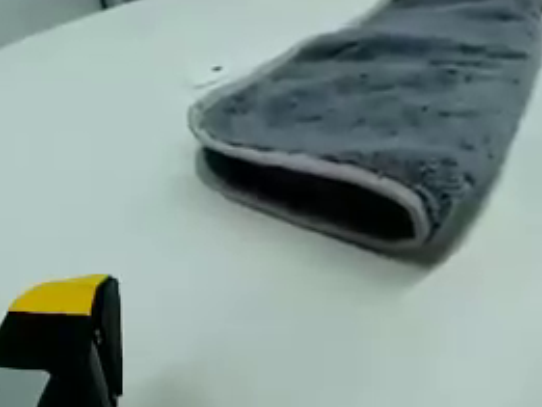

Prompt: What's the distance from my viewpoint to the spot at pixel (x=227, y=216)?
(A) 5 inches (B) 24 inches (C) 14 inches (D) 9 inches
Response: (D) 9 inches

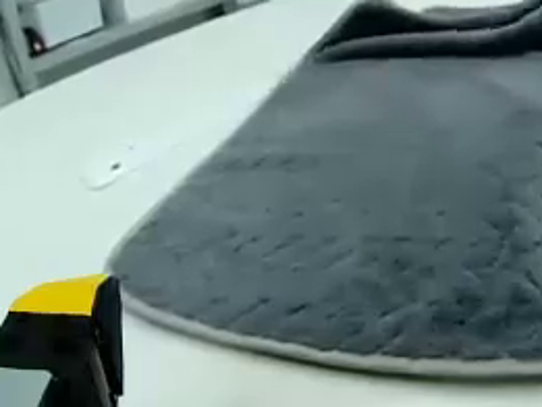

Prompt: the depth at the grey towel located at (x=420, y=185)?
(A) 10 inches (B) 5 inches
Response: (A) 10 inches

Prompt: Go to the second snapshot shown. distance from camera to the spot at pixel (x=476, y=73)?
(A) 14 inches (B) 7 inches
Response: (A) 14 inches

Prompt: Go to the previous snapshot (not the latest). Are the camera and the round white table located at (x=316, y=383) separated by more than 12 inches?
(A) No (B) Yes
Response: (A) No

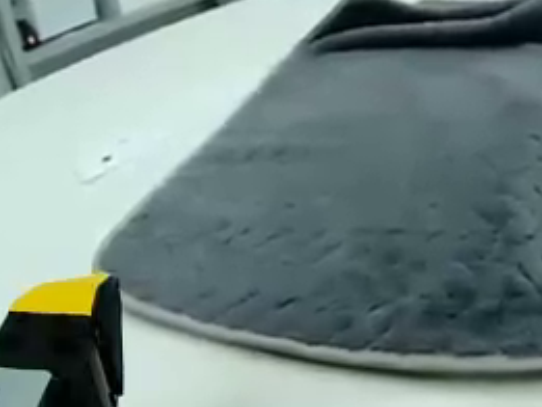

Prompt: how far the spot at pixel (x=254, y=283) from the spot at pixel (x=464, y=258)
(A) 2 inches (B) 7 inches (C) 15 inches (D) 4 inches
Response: (D) 4 inches

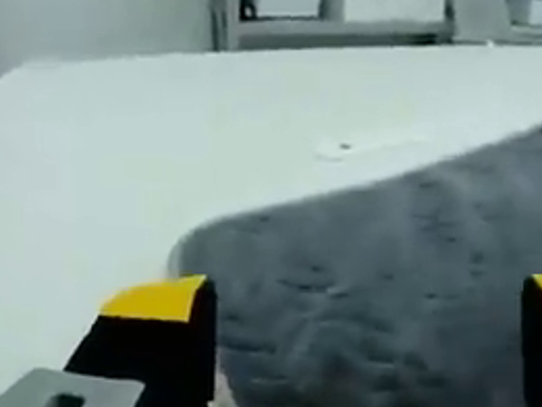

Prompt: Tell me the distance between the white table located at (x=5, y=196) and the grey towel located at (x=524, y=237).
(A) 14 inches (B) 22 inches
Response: (A) 14 inches

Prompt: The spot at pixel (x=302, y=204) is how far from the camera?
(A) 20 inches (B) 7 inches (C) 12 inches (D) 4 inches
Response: (C) 12 inches

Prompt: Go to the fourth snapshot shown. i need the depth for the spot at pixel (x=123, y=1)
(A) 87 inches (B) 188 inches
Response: (A) 87 inches

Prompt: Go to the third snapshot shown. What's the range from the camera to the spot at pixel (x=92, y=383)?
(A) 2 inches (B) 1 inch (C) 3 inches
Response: (C) 3 inches

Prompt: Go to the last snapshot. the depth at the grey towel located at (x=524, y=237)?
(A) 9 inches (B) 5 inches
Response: (A) 9 inches

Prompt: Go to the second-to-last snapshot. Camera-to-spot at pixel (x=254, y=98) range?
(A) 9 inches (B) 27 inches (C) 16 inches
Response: (C) 16 inches

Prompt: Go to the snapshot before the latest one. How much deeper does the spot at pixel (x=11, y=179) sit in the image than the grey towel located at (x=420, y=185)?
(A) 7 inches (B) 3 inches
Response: (A) 7 inches

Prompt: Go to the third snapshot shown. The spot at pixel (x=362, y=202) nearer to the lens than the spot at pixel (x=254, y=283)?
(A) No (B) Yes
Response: (A) No

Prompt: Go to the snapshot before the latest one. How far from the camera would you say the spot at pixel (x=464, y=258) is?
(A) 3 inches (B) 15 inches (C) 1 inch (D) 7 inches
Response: (D) 7 inches

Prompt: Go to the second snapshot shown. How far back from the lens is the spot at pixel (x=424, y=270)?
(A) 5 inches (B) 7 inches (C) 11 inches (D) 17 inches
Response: (B) 7 inches

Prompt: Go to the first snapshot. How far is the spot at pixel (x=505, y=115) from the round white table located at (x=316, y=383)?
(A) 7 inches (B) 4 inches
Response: (A) 7 inches

